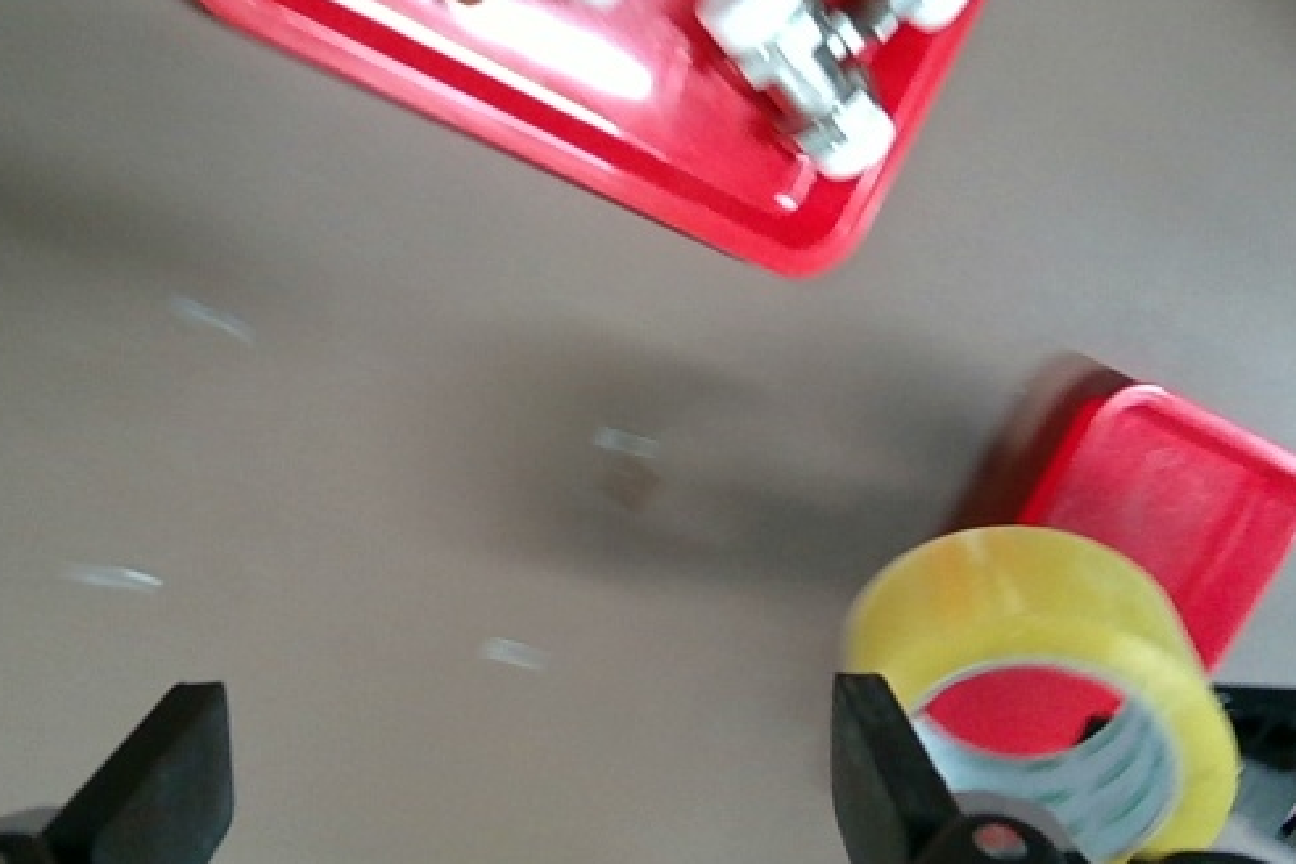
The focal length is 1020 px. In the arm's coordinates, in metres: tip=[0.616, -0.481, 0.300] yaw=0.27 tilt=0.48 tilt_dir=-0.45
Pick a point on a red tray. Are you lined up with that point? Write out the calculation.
Red tray: at (620, 101)
Spot straight below the gripper: (306, 203)
Error right in the picture ~ 0.142 m
Error up in the picture ~ 0.029 m
Picture right, in the arm's axes = (cos(yaw), sin(yaw)) = (cos(0.27), sin(0.27)) = (0.964, 0.267)
Picture up, in the arm's axes = (-sin(yaw), cos(yaw)) = (-0.267, 0.964)
Move = error right * picture right + error up * picture up = 0.142 * (0.964, 0.267) + 0.029 * (-0.267, 0.964) = (0.129, 0.066) m
New position = tip + move = (0.616, -0.481) + (0.129, 0.066) = (0.745, -0.415) m
Length of the move = sqrt(0.129**2 + 0.066**2) = 0.145 m
Lined up (within 0.02 m)? 0.145 >= 0.02, so no
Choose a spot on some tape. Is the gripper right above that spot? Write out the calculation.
Tape: at (1010, 596)
Spot straight below the gripper: (306, 203)
Error right in the picture ~ 0.180 m
Error up in the picture ~ -0.092 m
Picture right, in the arm's axes = (cos(yaw), sin(yaw)) = (cos(0.27), sin(0.27)) = (0.964, 0.267)
Picture up, in the arm's axes = (-sin(yaw), cos(yaw)) = (-0.267, 0.964)
Move = error right * picture right + error up * picture up = 0.180 * (0.964, 0.267) + (-0.092) * (-0.267, 0.964) = (0.198, -0.041) m
New position = tip + move = (0.616, -0.481) + (0.198, -0.041) = (0.814, -0.522) m
Length of the move = sqrt(0.198**2 + (-0.041)**2) = 0.202 m
Lined up (within 0.02 m)? 0.202 >= 0.02, so no
